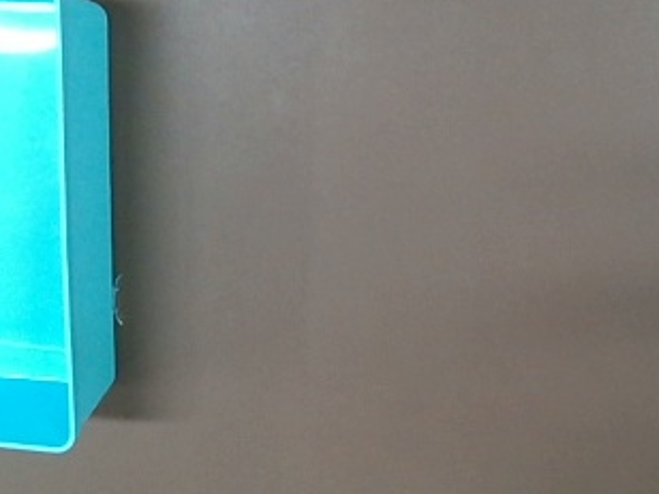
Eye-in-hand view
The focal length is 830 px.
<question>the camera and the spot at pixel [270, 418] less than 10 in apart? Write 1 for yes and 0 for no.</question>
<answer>0</answer>
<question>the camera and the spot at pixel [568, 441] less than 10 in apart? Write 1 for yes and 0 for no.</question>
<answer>0</answer>
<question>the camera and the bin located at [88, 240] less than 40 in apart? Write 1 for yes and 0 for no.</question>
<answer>1</answer>
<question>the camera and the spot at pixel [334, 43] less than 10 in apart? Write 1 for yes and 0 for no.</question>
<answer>0</answer>
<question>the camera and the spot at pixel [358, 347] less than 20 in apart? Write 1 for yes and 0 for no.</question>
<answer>0</answer>
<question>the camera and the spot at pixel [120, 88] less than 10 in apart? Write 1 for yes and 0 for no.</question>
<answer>0</answer>
